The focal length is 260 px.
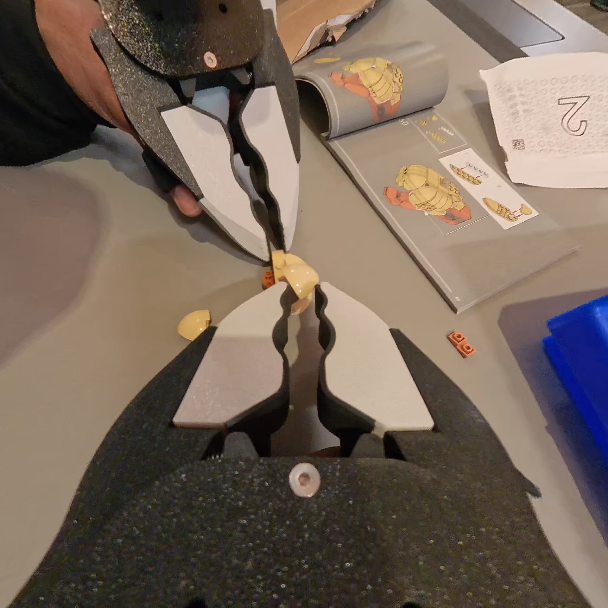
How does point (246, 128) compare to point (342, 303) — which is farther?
point (246, 128)

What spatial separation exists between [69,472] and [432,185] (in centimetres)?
31.2

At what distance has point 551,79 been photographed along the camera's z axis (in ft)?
0.824

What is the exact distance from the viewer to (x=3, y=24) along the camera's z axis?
14.1 cm

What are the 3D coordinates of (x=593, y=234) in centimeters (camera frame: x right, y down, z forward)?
(23.7, -5.7, 20.9)

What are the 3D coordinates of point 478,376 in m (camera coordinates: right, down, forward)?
(0.110, 0.046, 0.160)

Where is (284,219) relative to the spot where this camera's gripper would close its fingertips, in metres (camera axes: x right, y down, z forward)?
(-0.013, -0.045, 0.021)

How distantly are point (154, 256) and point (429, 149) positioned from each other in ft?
0.833

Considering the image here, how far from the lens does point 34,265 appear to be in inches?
6.96

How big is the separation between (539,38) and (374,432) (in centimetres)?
55.0

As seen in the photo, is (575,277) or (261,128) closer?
(261,128)

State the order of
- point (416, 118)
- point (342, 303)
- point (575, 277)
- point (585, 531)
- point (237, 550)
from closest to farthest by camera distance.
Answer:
point (237, 550)
point (342, 303)
point (585, 531)
point (575, 277)
point (416, 118)

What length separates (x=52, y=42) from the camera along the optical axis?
0.140 m

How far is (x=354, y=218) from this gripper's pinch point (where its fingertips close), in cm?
9.5

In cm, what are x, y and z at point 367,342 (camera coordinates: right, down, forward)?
(2.2, 1.4, 8.9)

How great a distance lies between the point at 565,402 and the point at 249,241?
0.219 m

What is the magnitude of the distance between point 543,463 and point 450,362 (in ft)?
0.226

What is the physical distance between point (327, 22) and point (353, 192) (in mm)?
210

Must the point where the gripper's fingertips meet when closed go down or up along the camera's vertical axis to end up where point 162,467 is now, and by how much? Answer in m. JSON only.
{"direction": "down", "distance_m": 0.044}

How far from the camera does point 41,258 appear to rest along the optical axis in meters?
0.179

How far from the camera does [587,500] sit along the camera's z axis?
0.137 metres

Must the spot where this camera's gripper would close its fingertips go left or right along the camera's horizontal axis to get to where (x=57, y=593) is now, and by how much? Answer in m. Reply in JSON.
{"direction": "left", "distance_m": 0.036}

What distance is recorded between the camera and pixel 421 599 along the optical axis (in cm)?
3.7

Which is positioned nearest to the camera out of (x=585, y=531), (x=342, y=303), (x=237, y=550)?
(x=237, y=550)

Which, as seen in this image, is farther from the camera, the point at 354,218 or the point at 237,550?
the point at 354,218

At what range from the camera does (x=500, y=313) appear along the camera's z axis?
0.585ft

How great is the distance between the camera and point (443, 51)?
31.1 cm
